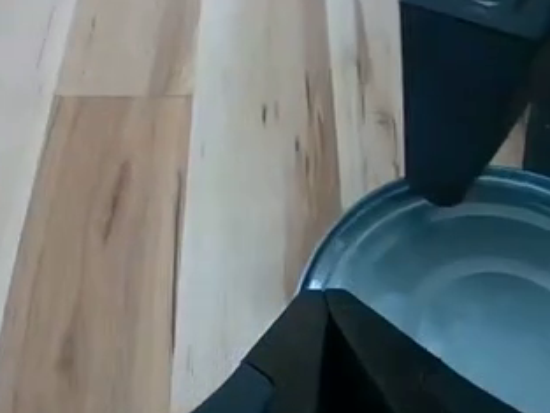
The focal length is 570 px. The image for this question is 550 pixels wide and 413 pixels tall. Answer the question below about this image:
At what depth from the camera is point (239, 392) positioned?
0.213 ft

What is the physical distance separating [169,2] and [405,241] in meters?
0.127

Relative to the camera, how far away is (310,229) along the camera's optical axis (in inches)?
6.16

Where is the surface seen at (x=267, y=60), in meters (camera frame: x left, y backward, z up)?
(0.002, -0.186, 0.047)

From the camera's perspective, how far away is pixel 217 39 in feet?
0.626

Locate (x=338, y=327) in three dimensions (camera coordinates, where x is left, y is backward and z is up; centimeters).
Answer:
(-1.0, -8.7, -1.9)

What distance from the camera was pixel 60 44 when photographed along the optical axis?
189mm

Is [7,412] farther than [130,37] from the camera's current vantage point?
No

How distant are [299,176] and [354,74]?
4.3 centimetres

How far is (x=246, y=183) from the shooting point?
6.43 inches

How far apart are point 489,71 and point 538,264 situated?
48 millimetres

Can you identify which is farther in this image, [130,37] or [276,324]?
[130,37]

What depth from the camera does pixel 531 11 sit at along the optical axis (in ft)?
0.297

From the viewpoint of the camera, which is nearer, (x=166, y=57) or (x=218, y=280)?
(x=218, y=280)

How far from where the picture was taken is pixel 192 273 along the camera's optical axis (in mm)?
149

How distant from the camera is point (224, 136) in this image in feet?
0.562

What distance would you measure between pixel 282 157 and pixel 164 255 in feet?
0.147
